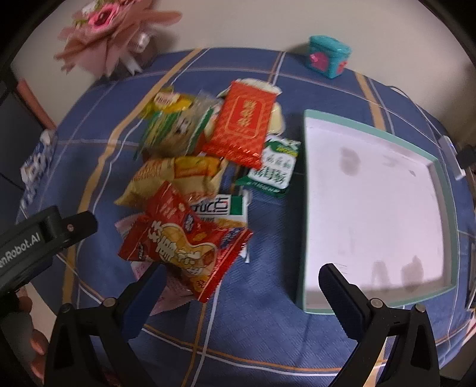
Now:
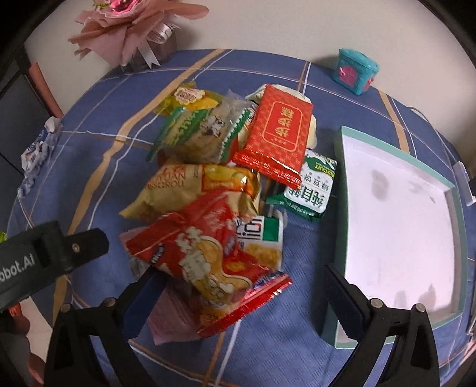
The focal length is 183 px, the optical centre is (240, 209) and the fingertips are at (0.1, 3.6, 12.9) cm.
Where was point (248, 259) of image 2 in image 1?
[210, 228]
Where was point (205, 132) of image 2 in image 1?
[175, 131]
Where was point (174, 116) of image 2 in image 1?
[152, 120]
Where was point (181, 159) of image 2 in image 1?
[160, 154]
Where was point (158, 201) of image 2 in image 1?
[142, 189]
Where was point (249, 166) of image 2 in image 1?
[216, 155]
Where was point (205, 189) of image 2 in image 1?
[177, 176]
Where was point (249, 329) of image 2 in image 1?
[227, 296]
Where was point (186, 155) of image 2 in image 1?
[163, 151]
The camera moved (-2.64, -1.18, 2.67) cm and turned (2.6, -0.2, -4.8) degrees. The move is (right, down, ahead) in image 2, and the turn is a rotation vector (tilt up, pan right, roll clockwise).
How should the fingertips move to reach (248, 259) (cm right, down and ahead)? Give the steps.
Same point in image 1: (210, 228)
Lens distortion: small
With the camera's turn undone = (210, 228) rotated by (-2.6, 0.2, 4.8) degrees = (209, 234)
Parallax in x = 209 - 248 = -39 px
Pixels from centre = 209 - 240 = -31 px
Depth = (focal length * move right - pixels from centre * move ahead) / parallax = (183 * (-2.64) - (-31) * 2.67) / (-39) = (-483.12 - (-82.77)) / (-39) = -400.35 / (-39) = 10.3 cm
Right of the camera = (x - centre x) * depth / focal length = (248 - 240) * 10.3 / 183 = 0.5 cm
Down from the camera = (y - centre y) * depth / focal length = (259 - 209) * 10.3 / 183 = 2.8 cm
From the fingertips = (right, down, depth) - fingertips = (0.5, 2.8, 10.3) - (0.1, 3.6, 12.9) = (0.4, -0.8, -2.6) cm
Would the fingertips close on that exact spot? maybe
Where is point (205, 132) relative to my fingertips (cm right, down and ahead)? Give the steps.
Same point in image 1: (175, 131)
Lens distortion: too large to triangulate
Depth by eye ≈ 12.3 cm
Right of the camera ≈ -2.6 cm
Down from the camera ≈ -5.6 cm
From the fingertips = (right, down, depth) - fingertips = (-2.6, -5.6, 12.3) - (0.1, 3.6, 12.9) = (-2.7, -9.2, -0.6) cm
Would the fingertips close on that exact spot? no
